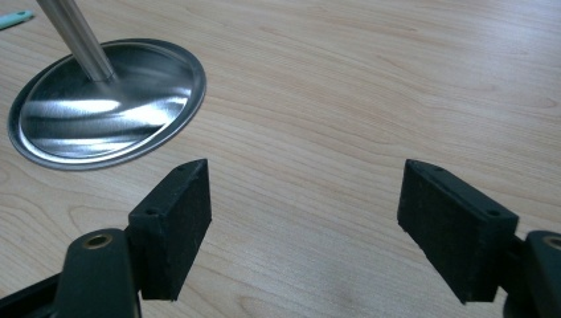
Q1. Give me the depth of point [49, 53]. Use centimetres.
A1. 26.1 centimetres

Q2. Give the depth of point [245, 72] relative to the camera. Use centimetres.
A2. 24.4 centimetres

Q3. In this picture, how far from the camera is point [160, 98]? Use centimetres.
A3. 21.5 centimetres

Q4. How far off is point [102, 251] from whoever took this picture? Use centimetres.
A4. 6.0 centimetres

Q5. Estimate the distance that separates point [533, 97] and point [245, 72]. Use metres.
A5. 0.231 metres

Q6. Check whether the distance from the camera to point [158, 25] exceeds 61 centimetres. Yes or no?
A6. no

